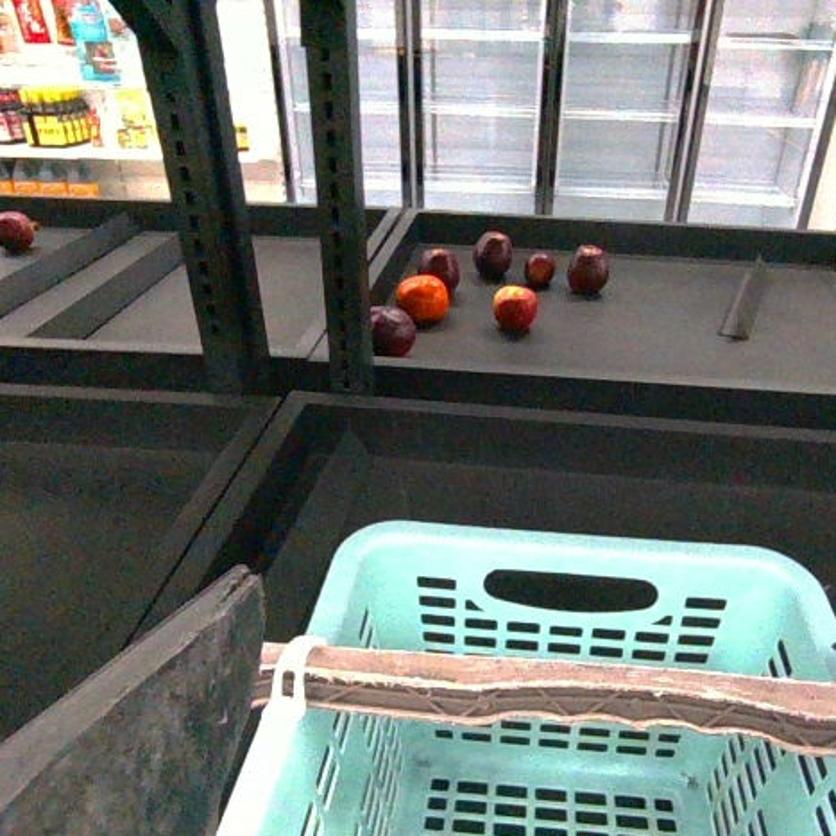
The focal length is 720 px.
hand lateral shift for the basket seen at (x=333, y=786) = 87mm to the left
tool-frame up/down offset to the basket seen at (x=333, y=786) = 268mm down
